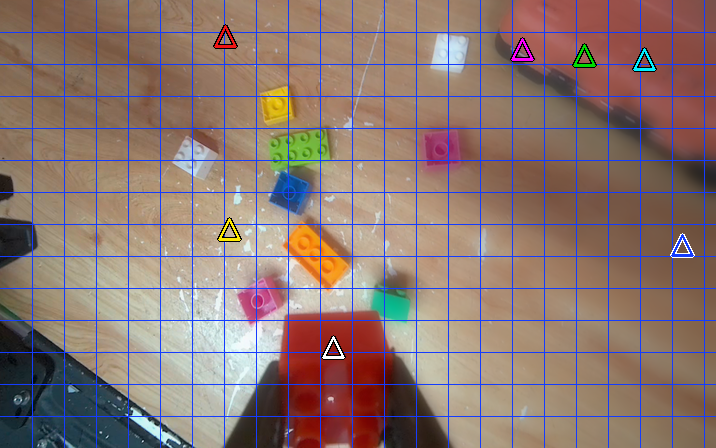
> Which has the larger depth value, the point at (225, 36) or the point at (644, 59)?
The point at (225, 36).
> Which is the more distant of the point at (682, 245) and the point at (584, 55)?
The point at (682, 245).
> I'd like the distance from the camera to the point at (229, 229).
0.315 m.
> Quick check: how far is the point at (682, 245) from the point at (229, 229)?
0.429 m.
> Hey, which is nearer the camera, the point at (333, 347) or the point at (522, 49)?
The point at (333, 347).
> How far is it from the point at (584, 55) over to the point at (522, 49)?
0.047 m.
